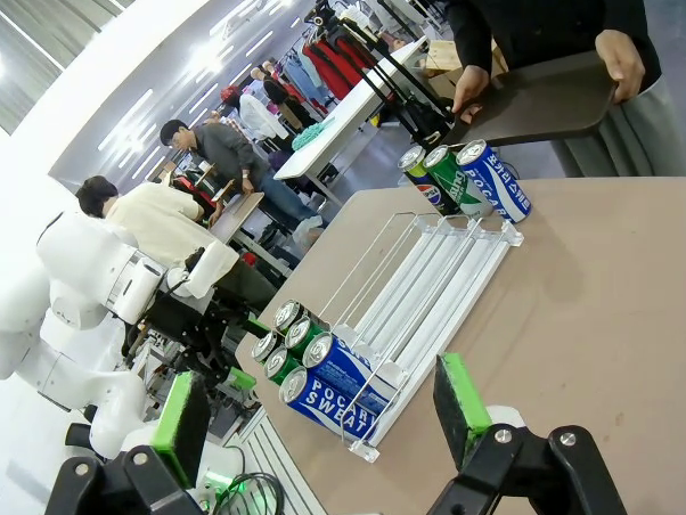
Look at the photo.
Check which of pixel (270,63) and pixel (187,278) is farther from the camera. Use a full sentence.
Between pixel (187,278) and pixel (270,63), the one that lies farther from the camera is pixel (270,63).

Give the depth of pixel (45,84) relative to the camera. (Unit: m) Use a full sentence.
Measured from the camera, pixel (45,84) is 3.26 m away.

Which of pixel (124,49) and pixel (25,168) is at the greater distance from the camera? Use a full sentence.
Seen from the camera, of pixel (124,49) and pixel (25,168) the further one is pixel (124,49).

If you measured straight from pixel (279,6) to pixel (187,278) with a ruler, what would you get in m? Use a full sentence.
The real-world distance between pixel (279,6) and pixel (187,278) is approximately 5.00 m.

Which of pixel (279,6) and pixel (444,165) is at the front, depth-wise? Use a full sentence.
Of pixel (279,6) and pixel (444,165), the lower depth value goes to pixel (444,165).

How far is pixel (270,63) from pixel (25,168) in m? Use a full sentence.
A string stretched from pixel (270,63) to pixel (25,168) would measure 2.86 m.

Compute the norm of the vector from pixel (124,49) to pixel (444,165). (Unit: m) Use a full sentence.
A straight line from pixel (124,49) to pixel (444,165) would be 4.46 m long.

